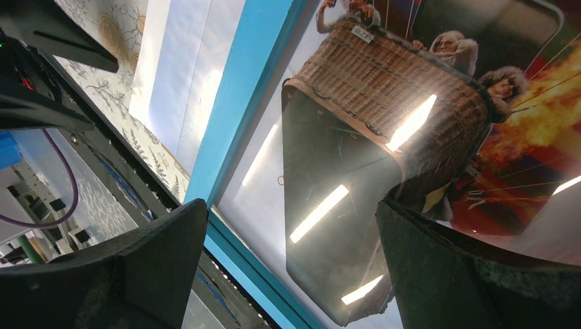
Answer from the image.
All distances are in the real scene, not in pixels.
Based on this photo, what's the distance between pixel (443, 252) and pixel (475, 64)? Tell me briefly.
The estimated distance from pixel (475, 64) to pixel (443, 252) is 0.065 m.
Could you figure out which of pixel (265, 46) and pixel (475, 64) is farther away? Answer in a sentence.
Of pixel (265, 46) and pixel (475, 64), the one with the larger depth is pixel (265, 46).
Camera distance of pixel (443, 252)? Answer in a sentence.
Seen from the camera, pixel (443, 252) lies at a depth of 0.084 m.
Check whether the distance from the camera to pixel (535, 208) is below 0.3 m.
Yes
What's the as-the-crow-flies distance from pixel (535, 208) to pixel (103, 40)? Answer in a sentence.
The real-world distance between pixel (535, 208) and pixel (103, 40) is approximately 0.321 m.
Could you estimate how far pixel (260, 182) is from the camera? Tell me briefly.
Pixel (260, 182) lies at roughly 0.205 m from the camera.
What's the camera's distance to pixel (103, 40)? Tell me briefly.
The picture puts pixel (103, 40) at a depth of 0.256 m.
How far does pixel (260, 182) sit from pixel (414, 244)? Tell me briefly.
Pixel (414, 244) and pixel (260, 182) sit about 0.121 m from each other.
